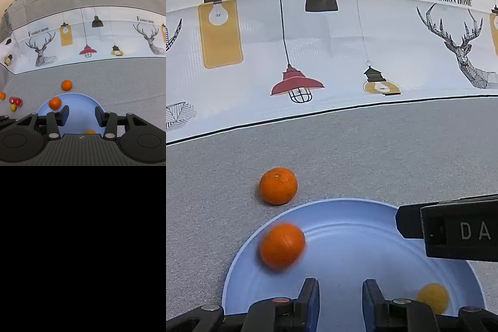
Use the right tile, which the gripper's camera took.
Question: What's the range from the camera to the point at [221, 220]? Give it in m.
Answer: 0.289 meters

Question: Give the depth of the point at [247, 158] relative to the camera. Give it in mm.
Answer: 358 millimeters

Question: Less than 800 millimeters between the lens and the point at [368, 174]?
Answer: yep

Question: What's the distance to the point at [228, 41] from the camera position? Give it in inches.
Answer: 17.7 inches

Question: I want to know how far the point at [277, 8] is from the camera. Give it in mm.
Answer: 466 millimeters

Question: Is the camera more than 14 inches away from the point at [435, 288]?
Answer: nope

